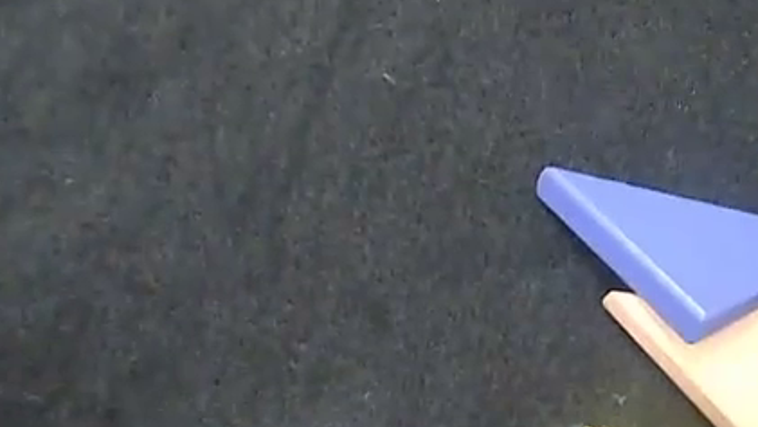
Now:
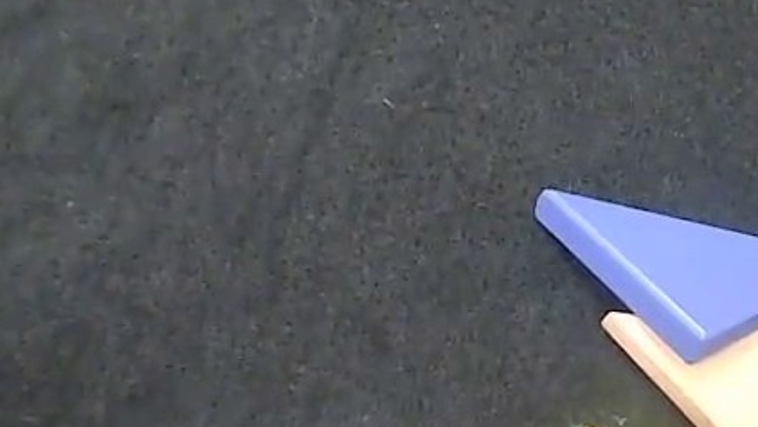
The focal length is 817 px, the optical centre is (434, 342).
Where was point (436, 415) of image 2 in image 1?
[437, 392]
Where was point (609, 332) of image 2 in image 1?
[610, 311]
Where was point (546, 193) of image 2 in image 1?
[548, 171]
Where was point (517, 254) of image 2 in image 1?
[519, 231]
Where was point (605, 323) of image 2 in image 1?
[606, 302]
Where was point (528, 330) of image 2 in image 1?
[529, 308]
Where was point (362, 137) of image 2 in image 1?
[363, 111]
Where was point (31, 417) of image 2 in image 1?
[34, 393]
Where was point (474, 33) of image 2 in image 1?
[476, 3]
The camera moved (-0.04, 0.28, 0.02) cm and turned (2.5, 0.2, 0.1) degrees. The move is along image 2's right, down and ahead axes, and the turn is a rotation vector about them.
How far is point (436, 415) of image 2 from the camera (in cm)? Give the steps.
Match in image 1: (437, 392)
Lens distortion: small
Without the rotation = (437, 392) rotated by (-2.5, -0.2, -0.1) degrees = (434, 428)
Shift in y = 428 − 415 = 13 px
Pixels from centre = 428 − 342 = 86 px
Depth = (focal length × move down − pixels from centre × move ahead) ÷ shift = (817 × 0.28 − 86 × 0.02) ÷ 13 = (228.76 − 1.72) ÷ 13 = 227.04 ÷ 13 = 17.5 cm
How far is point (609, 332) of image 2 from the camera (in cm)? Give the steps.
Match in image 1: (610, 311)
Lens distortion: small
Without the rotation = (610, 311) rotated by (-2.5, -0.2, -0.1) degrees = (607, 346)
Shift in y = 346 − 332 = 14 px
Pixels from centre = 346 − 342 = 4 px
Depth = (focal length × move down − pixels from centre × move ahead) ÷ shift = (817 × 0.28 − 4 × 0.02) ÷ 14 = (228.76 − 0.08) ÷ 14 = 228.68 ÷ 14 = 16.3 cm
